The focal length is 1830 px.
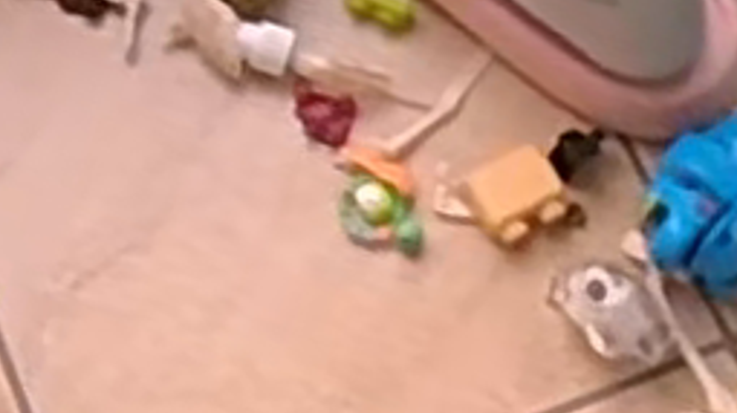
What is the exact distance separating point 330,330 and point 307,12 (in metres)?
0.158

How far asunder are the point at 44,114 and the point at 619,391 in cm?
29.7

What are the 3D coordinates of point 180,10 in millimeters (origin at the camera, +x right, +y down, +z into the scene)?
(-90, -94, 871)

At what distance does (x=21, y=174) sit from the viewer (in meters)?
0.851

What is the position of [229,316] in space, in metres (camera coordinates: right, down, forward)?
(-0.063, 0.050, 0.829)

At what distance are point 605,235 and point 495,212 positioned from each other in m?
0.051

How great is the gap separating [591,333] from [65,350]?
0.768 ft

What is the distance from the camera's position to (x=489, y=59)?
34.48 inches

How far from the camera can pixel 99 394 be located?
32.01 inches

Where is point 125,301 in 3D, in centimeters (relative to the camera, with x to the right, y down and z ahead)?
(-11.1, 4.4, 82.9)

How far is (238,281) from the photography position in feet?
2.737

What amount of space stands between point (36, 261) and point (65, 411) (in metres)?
0.073

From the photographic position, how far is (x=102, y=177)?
2.797 feet

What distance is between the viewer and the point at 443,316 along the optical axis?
0.829 metres

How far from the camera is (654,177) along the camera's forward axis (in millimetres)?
848

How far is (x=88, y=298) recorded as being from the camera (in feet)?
2.717

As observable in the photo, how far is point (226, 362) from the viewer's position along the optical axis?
822 mm

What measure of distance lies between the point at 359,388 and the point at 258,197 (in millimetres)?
101
